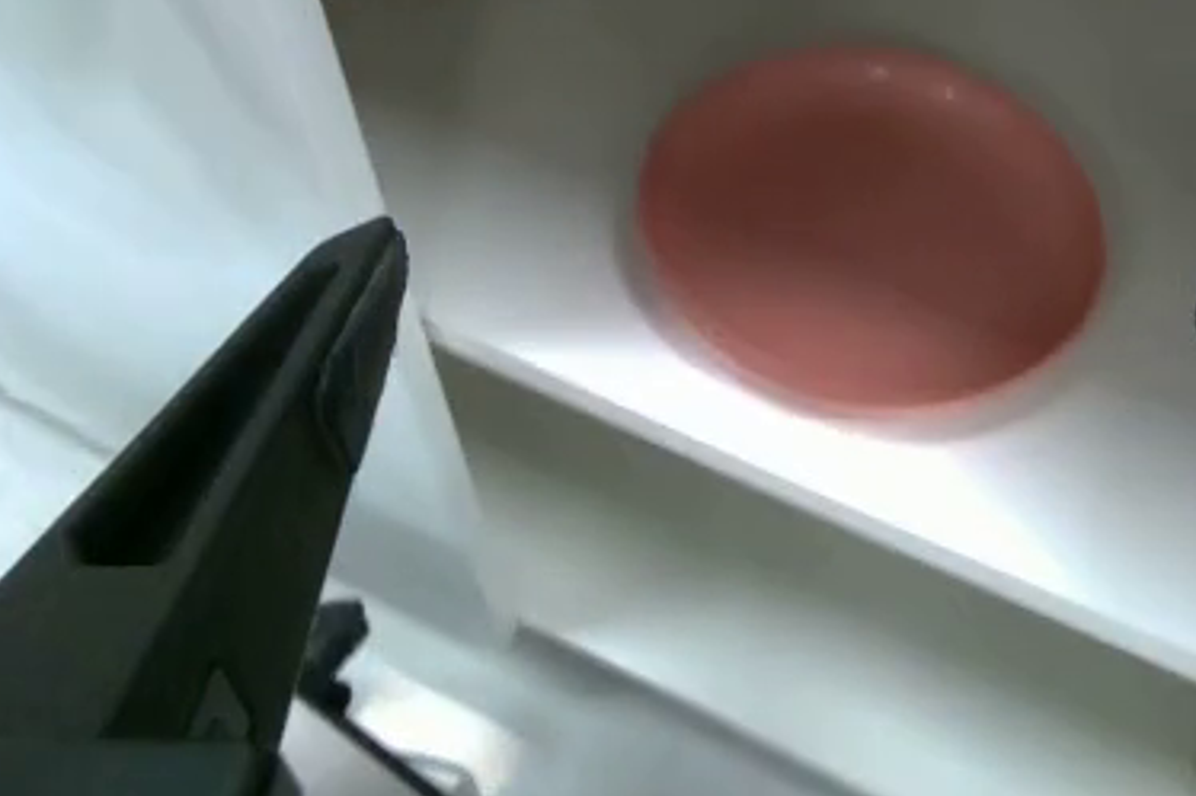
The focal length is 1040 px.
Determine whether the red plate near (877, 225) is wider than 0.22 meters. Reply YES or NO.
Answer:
NO
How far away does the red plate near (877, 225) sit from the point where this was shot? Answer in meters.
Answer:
0.356
